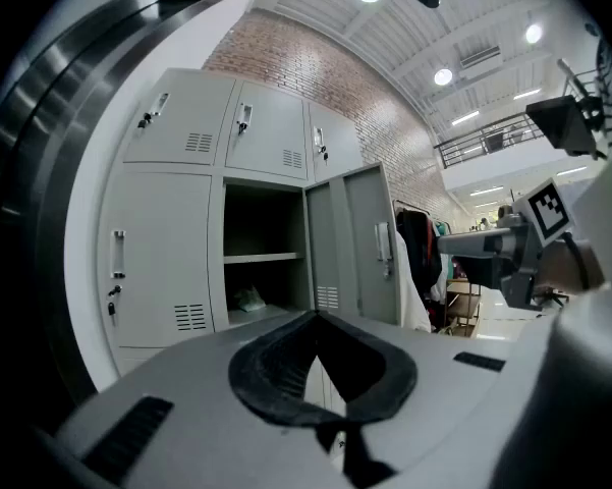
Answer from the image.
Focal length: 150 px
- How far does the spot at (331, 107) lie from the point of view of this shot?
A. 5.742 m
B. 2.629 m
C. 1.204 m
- C. 1.204 m
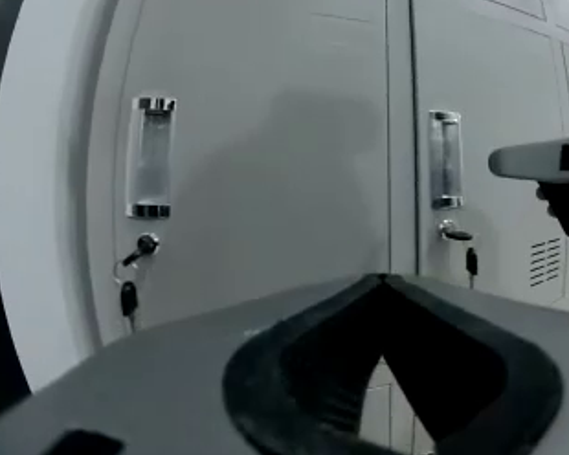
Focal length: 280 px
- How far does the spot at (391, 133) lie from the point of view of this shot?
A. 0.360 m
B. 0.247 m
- B. 0.247 m
